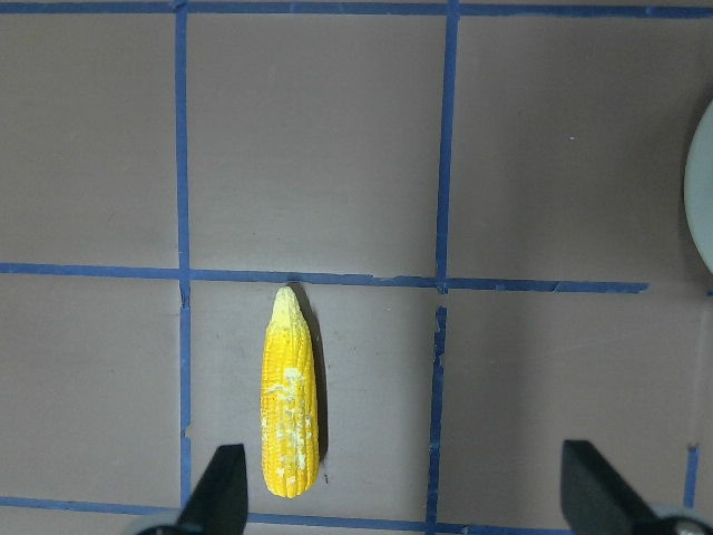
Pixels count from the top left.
Query: Find the depth of the corn at [287, 395]. I need it in meters. Tell me briefly.
Result: Around 0.455 m.
Query: I'm curious how long the corn at [287, 395] is. I need it in meters. Tell me briefly.
Result: It measures roughly 0.189 m.
Query: Please work out how wide the corn at [287, 395] is. I need it in meters. Tell me briefly.
Result: Best guess: 0.049 m.
